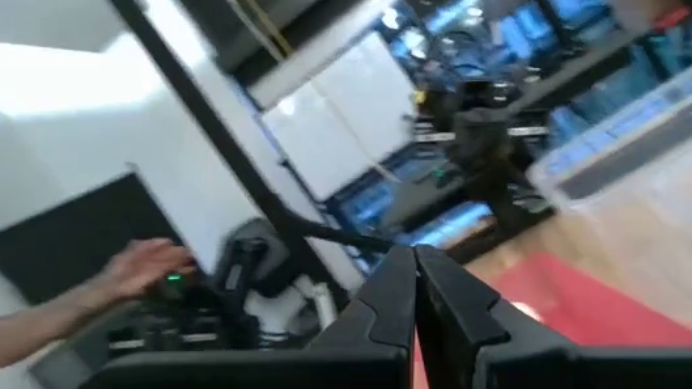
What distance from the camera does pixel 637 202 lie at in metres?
0.305

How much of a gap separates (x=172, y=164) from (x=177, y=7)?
1.463 metres

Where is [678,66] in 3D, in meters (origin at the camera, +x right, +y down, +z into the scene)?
(2.437, -0.942, 2.890)

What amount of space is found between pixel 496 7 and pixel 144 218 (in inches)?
82.16

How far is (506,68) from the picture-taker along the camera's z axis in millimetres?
1314

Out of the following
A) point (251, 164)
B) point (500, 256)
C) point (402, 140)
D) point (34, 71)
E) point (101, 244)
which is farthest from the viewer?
point (402, 140)

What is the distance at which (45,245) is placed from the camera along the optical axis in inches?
81.28

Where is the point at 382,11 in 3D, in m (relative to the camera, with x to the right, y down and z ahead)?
(0.304, -1.502, 3.441)

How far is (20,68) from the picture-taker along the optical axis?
2717 millimetres

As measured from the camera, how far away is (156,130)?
3.289 metres

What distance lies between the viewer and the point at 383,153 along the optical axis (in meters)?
3.516

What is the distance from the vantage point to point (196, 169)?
344.7 cm

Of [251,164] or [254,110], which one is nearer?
[251,164]

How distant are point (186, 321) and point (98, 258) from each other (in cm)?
167.2

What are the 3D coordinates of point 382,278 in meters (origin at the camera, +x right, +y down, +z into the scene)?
(0.007, 0.016, 0.084)

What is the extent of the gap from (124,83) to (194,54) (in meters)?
0.670

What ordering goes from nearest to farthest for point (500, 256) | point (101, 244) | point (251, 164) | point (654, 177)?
1. point (654, 177)
2. point (500, 256)
3. point (251, 164)
4. point (101, 244)

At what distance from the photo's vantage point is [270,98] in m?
3.754

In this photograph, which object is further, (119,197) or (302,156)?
(302,156)

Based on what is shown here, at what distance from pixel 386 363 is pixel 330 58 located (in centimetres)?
368.7

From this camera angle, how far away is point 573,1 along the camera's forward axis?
10.254ft

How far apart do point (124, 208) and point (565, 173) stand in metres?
2.403

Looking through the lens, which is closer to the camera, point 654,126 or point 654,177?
point 654,177
